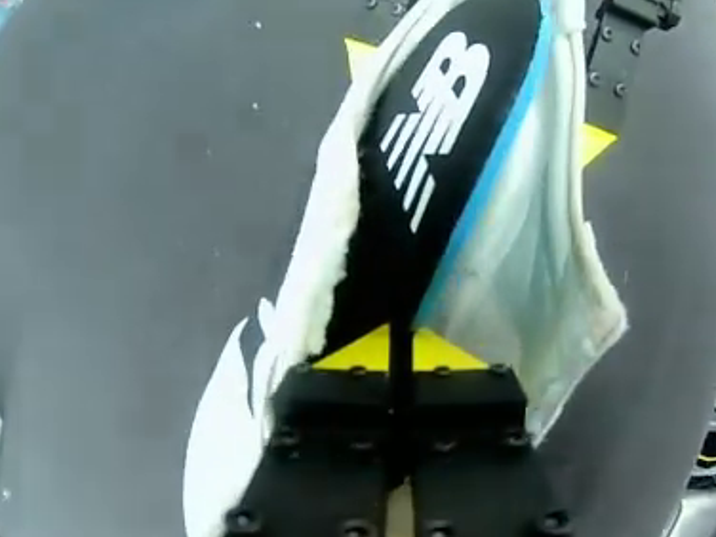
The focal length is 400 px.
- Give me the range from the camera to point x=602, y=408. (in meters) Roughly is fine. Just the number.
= 0.17
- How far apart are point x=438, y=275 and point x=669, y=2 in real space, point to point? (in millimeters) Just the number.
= 145
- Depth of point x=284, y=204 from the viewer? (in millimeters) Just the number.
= 194
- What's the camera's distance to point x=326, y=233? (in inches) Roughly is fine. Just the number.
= 5
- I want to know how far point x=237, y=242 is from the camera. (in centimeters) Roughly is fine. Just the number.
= 19
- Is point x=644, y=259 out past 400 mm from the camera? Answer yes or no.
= No
